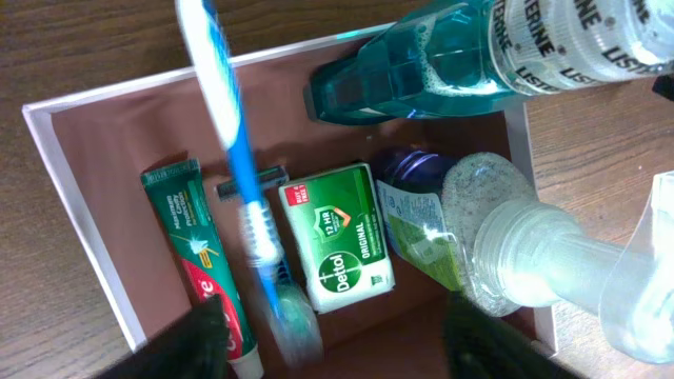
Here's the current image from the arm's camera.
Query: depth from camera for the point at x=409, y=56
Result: approximately 10.4 centimetres
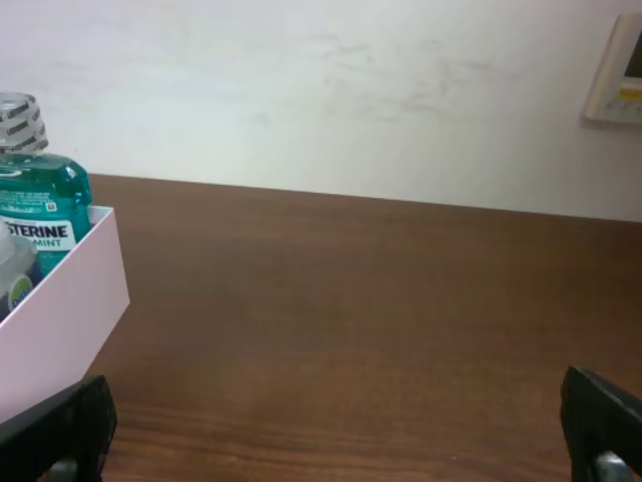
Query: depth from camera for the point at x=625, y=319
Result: approximately 42.4 centimetres
